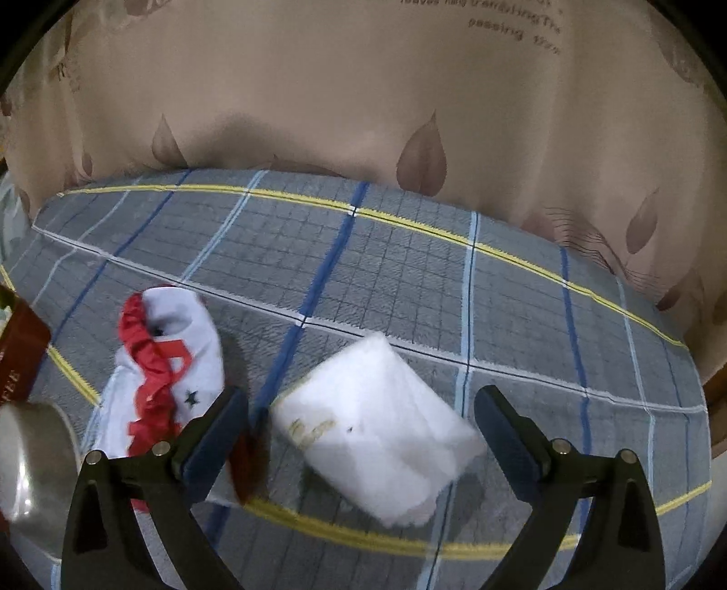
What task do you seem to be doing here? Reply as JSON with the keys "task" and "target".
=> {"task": "reaching to pick up an item from a cloth-covered surface", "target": "the white, crumpled-looking item between the gripper fingers"}
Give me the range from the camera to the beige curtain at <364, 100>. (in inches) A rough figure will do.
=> Around 7 inches.
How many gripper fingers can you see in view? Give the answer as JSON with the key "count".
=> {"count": 2}
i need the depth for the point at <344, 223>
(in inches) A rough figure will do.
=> The depth is 9 inches.
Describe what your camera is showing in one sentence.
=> Two dark gripper fingers reach over a grey-blue plaid cloth holding a white crumpled-looking item and a red-and-white item, with a shiny metal object at the left edge and a beige leaf-patterned fabric behind.
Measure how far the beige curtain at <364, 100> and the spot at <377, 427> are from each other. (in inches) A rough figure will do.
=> My estimate is 9 inches.
